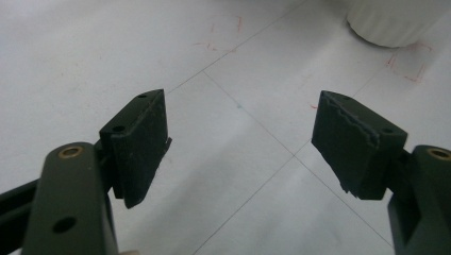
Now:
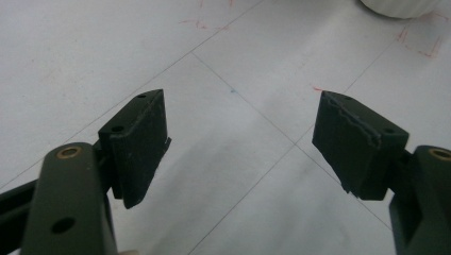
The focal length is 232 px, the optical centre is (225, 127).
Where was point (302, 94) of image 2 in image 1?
[301, 111]
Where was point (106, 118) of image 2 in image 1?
hidden
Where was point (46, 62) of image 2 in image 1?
[73, 76]
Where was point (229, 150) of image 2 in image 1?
[234, 159]
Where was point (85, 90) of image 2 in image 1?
[107, 102]
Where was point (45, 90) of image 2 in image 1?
[72, 101]
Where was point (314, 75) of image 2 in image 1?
[312, 95]
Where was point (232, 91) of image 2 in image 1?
[238, 107]
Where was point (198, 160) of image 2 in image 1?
[206, 167]
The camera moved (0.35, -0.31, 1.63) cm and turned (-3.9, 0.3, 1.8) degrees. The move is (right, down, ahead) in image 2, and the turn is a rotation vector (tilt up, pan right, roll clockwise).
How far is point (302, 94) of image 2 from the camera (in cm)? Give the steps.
Same point in image 1: (301, 111)
Lens distortion: small
Corrected for the turn = (301, 111) rotated by (3.9, -0.3, -1.8) degrees = (299, 93)
Parallax in x = 299 - 302 = -3 px, too small to triangulate
Estimated depth: about 14.7 cm
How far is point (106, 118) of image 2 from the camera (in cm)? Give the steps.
Same point in image 1: hidden, so can't triangulate
Estimated depth: about 13.9 cm
